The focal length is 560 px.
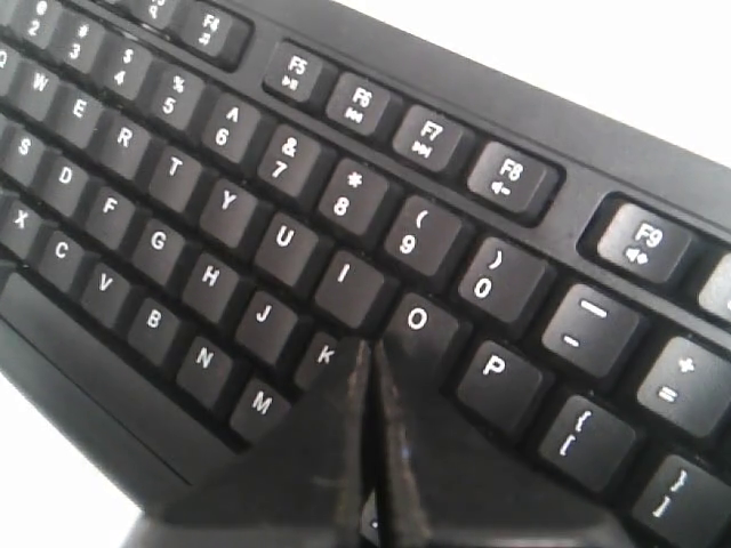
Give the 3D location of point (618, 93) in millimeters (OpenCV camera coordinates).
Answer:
(57, -36, 127)

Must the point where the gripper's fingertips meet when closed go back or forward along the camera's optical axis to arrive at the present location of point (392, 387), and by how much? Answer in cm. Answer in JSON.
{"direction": "back", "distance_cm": 2.8}

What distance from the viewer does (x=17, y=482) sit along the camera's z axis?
0.19 meters

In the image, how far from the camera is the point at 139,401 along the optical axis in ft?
0.50

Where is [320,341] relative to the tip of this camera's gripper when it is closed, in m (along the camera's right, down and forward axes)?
(-0.012, -0.013, 0.012)

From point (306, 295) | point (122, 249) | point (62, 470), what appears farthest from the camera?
point (62, 470)

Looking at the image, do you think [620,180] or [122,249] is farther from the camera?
[122,249]

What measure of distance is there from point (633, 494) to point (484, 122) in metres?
0.08

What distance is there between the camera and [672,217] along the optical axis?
10.8 centimetres

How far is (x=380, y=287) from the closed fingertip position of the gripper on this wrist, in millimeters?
27

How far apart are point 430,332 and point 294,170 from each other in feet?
0.17

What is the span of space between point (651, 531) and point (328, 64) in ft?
0.39

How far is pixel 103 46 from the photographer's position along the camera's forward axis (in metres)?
0.16

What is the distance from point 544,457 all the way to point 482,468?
0.172 feet

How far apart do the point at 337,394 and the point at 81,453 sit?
0.12 meters

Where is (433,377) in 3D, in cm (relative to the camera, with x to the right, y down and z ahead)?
(1.5, 2.7, 12.2)

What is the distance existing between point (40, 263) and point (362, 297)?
10.2 cm

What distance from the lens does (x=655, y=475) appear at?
0.10 m

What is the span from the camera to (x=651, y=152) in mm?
111

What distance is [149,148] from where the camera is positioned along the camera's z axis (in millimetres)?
153

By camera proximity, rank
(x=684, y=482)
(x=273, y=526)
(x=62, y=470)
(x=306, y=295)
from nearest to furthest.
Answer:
(x=273, y=526) < (x=684, y=482) < (x=306, y=295) < (x=62, y=470)

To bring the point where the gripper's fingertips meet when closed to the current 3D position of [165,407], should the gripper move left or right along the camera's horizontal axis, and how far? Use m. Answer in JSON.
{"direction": "left", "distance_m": 0.054}

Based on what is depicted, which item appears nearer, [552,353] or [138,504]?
[552,353]

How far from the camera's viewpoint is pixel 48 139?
17.0 cm

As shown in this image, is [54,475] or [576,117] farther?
[54,475]

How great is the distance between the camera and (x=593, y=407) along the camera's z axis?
109 millimetres

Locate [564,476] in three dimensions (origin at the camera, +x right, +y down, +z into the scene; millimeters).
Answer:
(39, 44, 111)
